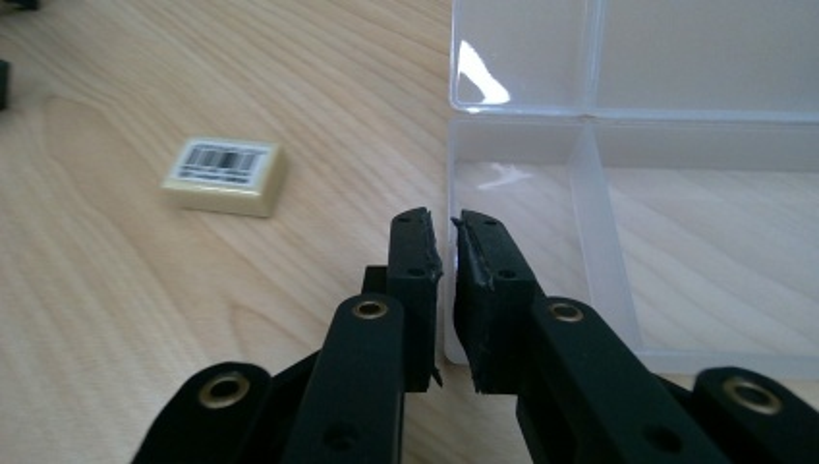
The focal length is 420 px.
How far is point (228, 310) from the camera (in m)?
0.120
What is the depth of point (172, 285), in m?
0.125
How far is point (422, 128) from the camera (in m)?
0.153
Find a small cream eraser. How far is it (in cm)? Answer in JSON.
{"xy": [226, 174], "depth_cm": 12.7}
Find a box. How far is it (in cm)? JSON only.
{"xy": [636, 130], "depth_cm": 12.4}
